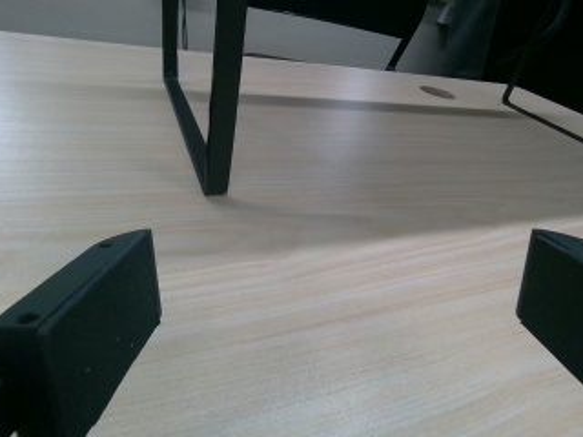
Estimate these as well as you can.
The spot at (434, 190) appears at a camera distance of 12.9 in.
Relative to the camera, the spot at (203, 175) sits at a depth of 10.4 in.
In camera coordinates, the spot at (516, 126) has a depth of 21.8 in.
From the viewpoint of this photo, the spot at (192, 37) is 62.3 in away.
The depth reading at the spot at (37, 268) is 7.1 in.
